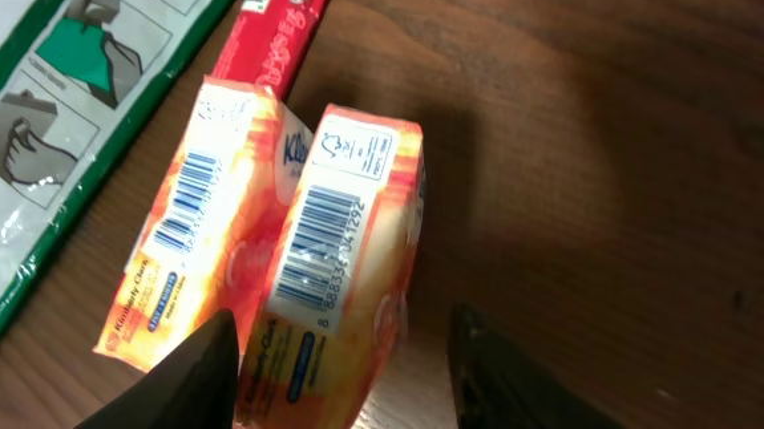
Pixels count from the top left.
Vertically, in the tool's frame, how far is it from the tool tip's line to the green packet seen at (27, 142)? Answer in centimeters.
up by 1.7 centimeters

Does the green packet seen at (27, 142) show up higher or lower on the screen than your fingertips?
higher

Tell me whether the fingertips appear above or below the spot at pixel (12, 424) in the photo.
above

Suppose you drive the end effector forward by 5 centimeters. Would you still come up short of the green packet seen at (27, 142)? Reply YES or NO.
YES

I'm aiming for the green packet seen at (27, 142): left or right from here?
left

